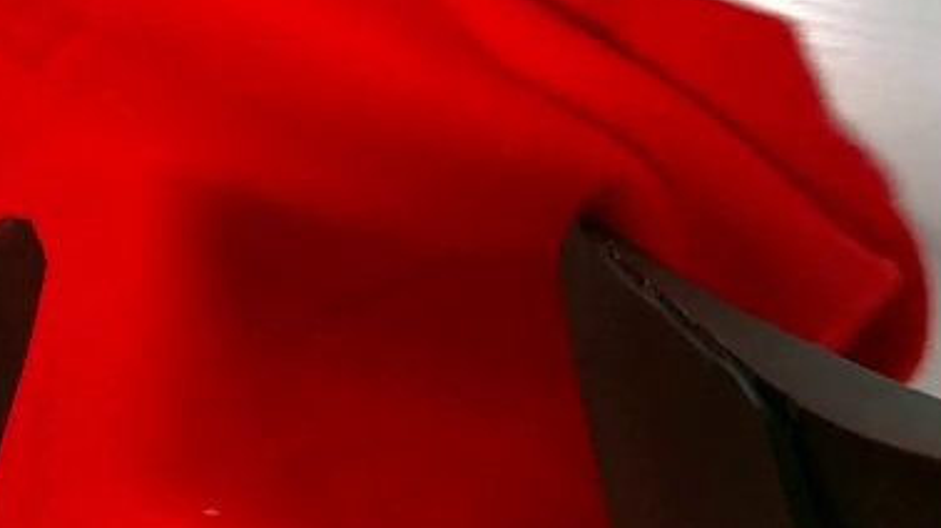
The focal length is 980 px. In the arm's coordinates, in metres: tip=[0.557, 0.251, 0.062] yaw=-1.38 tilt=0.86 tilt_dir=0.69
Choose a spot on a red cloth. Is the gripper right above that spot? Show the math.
Red cloth: pixel (299, 105)
Going straight down, the gripper lands at: (370, 211)
Error right in the picture ≈ -0.011 m
Error up in the picture ≈ 0.018 m
Picture right, in the arm's axes = (cos(yaw), sin(yaw)) = (cos(-1.38), sin(-1.38)) = (0.190, -0.982)
Picture up, in the arm's axes = (-sin(yaw), cos(yaw)) = (0.982, 0.190)
Move = error right × picture right + error up × picture up = -0.011 × (0.190, -0.982) + 0.018 × (0.982, 0.190) = (0.016, 0.014) m
New position = tip + move = (0.557, 0.251) + (0.016, 0.014) = (0.573, 0.265) m
Distance to move = √(0.016² + 0.014²) = 0.021 m
Lined up (within 0.02 m)? 0.021 ≥ 0.02, so no
